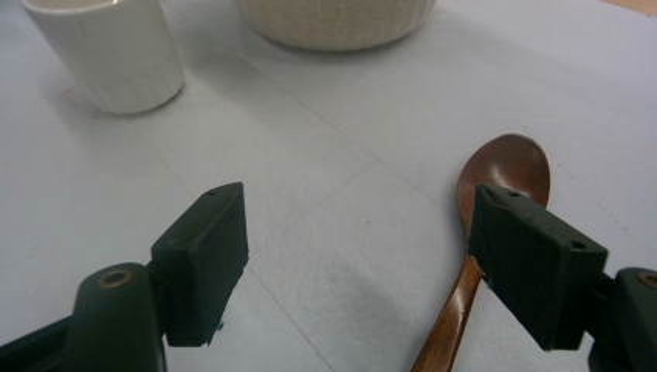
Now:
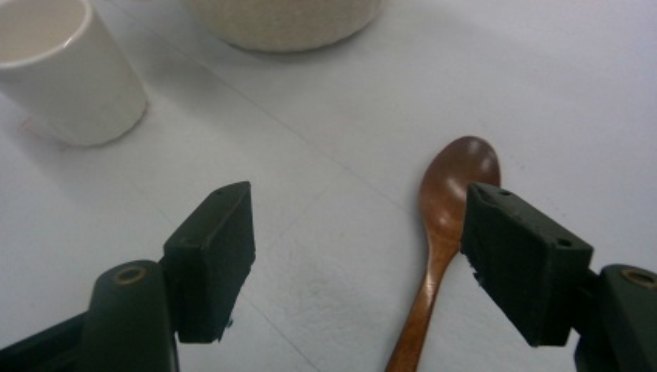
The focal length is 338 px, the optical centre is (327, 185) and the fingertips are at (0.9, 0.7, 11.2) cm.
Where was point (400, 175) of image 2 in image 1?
[435, 172]
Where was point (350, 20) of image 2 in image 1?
[393, 23]
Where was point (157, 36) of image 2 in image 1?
[204, 32]
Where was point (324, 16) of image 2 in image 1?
[368, 13]
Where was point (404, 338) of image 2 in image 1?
[434, 338]
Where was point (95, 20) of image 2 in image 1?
out of view
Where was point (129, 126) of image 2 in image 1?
[163, 100]
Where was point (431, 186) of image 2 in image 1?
[470, 181]
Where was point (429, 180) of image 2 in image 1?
[468, 178]
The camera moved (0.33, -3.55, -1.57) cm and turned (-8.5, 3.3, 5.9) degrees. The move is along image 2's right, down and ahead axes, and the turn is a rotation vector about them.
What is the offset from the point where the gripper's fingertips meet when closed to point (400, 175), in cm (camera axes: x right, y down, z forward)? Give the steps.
In image 1: (435, 172)
Lens distortion: small
Without the rotation = (435, 172) rotated by (8.5, -3.3, -5.9) degrees = (411, 112)
Parallax in y = 112 - 175 = -63 px
Pixels from centre = 112 - 185 = -73 px
Depth = (focal length * move down - pixels from centre * move ahead) / parallax = (338 * (-3.55) - (-73) * (-1.57)) / (-63) = (-1199.9 - 114.61) / (-63) = -1314.51 / (-63) = 20.9 cm
Right of the camera = (x - centre x) * depth / focal length = (400 - 327) * 20.9 / 338 = 4.5 cm
Down from the camera = (y - centre y) * depth / focal length = (175 - 185) * 20.9 / 338 = -0.6 cm
From the fingertips = (right, down, depth) - fingertips = (4.5, -0.6, 20.9) - (0.9, 0.7, 11.2) = (3.6, -1.3, 9.7) cm
Between the fingers? no
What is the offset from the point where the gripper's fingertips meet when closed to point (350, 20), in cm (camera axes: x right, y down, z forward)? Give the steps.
In image 1: (393, 23)
Lens distortion: small
Without the rotation = (393, 23) rotated by (8.5, -3.3, -5.9) degrees = (357, -48)
Parallax in y = -48 - 20 = -68 px
Pixels from centre = -48 - 185 = -233 px
Depth = (focal length * move down - pixels from centre * move ahead) / parallax = (338 * (-3.55) - (-233) * (-1.57)) / (-68) = (-1199.9 - 365.81) / (-68) = -1565.71 / (-68) = 23.0 cm
Right of the camera = (x - centre x) * depth / focal length = (350 - 327) * 23.0 / 338 = 1.6 cm
Down from the camera = (y - centre y) * depth / focal length = (20 - 185) * 23.0 / 338 = -11.2 cm
From the fingertips = (right, down, depth) - fingertips = (1.6, -11.2, 23.0) - (0.9, 0.7, 11.2) = (0.7, -11.9, 11.8) cm
Between the fingers? no
